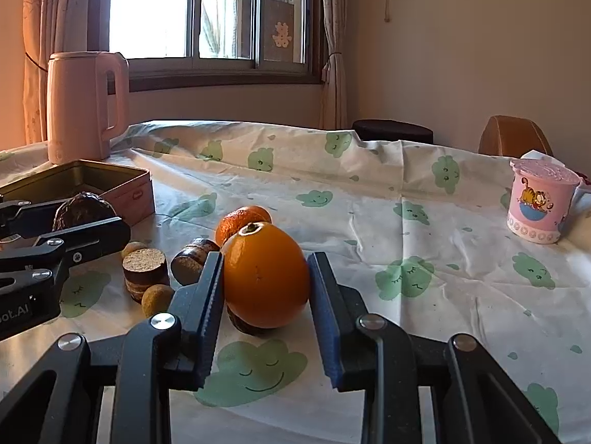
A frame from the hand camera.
Prompt: Turn the image upside down: which of the orange seen at <264, 264> or the pink kettle would now appear lower?
Response: the pink kettle

Prompt: If the pink kettle were shoved to the left across the picture, would it head toward the edge or the middle?
Response: the edge

Prompt: Suppose the orange seen at <264, 264> and the pink kettle swapped spots. In the image, which side of the pink kettle would the orange seen at <264, 264> then be on: left or right?
Response: left

